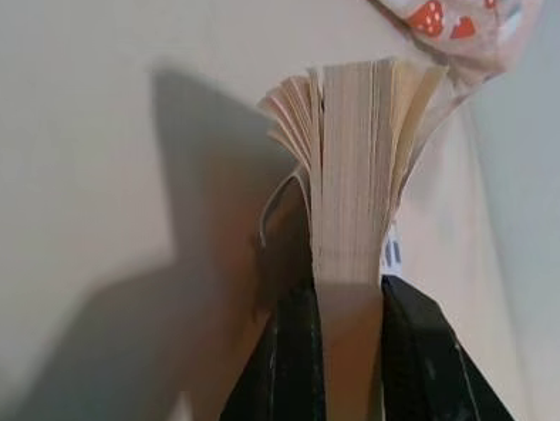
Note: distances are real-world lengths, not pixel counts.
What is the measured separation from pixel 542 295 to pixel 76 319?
84.5cm

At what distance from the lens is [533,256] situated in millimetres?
825

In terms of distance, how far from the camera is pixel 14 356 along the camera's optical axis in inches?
3.24

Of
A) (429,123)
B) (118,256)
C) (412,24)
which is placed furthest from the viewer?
(412,24)

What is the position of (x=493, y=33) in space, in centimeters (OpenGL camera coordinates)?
(15.6, 12.9, -42.1)

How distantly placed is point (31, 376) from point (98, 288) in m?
0.019

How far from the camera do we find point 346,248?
4.22 inches

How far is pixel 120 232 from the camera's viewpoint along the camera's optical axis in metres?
0.106

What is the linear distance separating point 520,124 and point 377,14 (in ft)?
1.628

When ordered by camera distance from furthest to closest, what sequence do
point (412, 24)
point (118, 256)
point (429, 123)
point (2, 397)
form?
point (412, 24), point (429, 123), point (118, 256), point (2, 397)

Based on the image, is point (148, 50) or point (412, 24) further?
point (412, 24)

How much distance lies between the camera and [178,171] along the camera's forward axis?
0.124 m

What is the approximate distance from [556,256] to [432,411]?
834 millimetres

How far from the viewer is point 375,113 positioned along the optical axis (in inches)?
4.49

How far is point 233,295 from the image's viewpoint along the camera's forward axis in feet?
0.395

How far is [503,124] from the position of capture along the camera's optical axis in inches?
32.78

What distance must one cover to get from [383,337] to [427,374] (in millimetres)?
24

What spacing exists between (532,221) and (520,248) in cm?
4.2

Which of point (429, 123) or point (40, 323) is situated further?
point (429, 123)

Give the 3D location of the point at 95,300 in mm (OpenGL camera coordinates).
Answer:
(-30, -15, -96)

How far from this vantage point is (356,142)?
0.371ft

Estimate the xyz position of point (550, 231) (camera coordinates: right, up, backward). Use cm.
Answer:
(38.8, -2.9, -81.8)
